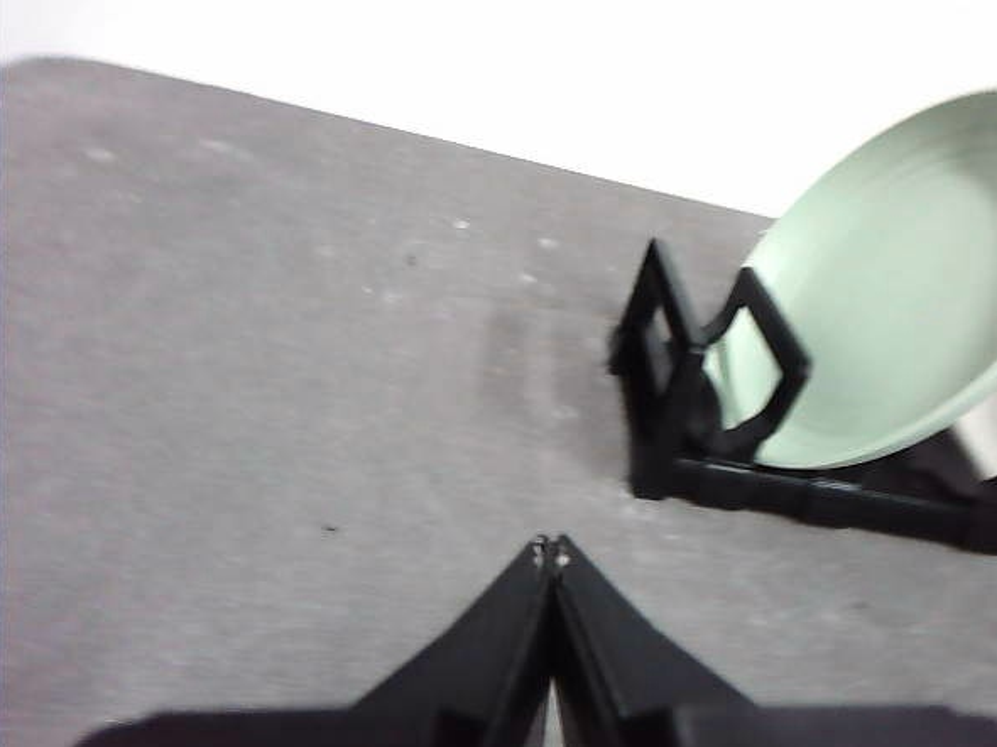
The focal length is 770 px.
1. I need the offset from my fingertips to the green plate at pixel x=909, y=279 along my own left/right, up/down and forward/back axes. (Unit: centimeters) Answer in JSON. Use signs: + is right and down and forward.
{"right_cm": 16.8, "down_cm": -0.1, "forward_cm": 24.2}
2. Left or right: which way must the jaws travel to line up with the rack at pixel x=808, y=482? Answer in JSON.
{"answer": "right"}
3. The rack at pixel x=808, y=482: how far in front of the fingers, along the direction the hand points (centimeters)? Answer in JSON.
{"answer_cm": 20.2}
